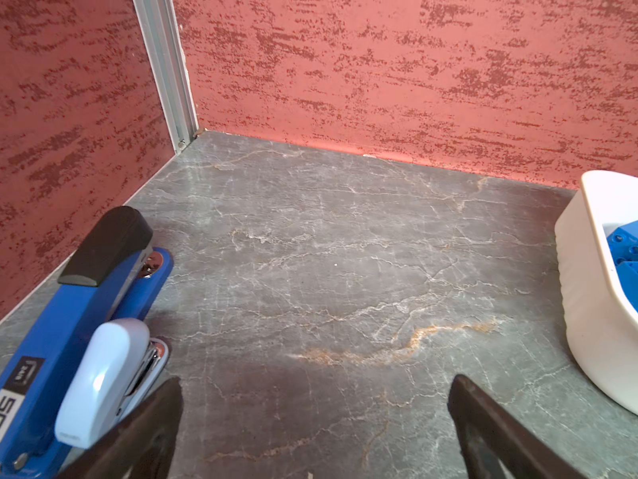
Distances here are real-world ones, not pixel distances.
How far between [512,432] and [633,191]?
0.378 meters

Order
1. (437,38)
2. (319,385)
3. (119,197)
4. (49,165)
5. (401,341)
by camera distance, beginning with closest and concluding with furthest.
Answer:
(319,385) < (401,341) < (49,165) < (437,38) < (119,197)

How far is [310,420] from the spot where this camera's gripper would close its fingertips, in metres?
0.094

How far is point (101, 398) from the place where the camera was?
139 mm

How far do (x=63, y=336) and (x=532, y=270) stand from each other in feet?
1.248

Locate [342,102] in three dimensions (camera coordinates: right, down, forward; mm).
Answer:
(35, -189, 400)

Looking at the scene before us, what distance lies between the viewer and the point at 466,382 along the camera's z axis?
3.43 inches

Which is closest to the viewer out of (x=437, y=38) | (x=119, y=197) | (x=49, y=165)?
(x=49, y=165)

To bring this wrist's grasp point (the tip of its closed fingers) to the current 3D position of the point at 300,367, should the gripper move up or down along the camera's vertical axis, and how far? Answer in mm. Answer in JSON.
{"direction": "down", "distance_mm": 34}

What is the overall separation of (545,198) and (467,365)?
29.7cm

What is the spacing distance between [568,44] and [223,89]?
450 millimetres

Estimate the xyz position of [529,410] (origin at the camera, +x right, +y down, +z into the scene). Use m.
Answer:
(0.143, 0.109, 0.185)

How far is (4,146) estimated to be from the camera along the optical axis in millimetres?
224

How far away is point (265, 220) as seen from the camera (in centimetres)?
29.4

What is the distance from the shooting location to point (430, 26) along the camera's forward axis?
32.7 centimetres

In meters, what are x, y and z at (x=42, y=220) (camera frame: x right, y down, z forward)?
(-0.275, -0.018, 0.264)

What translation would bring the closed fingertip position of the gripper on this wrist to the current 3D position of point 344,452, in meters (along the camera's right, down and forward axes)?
(0.017, 0.068, 0.066)

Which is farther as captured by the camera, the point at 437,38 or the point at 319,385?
the point at 437,38

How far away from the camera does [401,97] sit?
38.3 cm

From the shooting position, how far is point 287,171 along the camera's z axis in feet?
1.205

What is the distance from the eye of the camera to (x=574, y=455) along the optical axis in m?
0.170

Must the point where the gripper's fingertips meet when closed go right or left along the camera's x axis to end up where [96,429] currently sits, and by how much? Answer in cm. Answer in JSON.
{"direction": "left", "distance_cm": 11.3}

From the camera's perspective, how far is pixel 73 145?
0.283 meters

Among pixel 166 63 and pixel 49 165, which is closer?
pixel 49 165

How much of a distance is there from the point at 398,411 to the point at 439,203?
0.244 meters

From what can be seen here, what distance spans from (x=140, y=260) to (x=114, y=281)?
0.031 meters

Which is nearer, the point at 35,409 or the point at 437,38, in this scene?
the point at 35,409
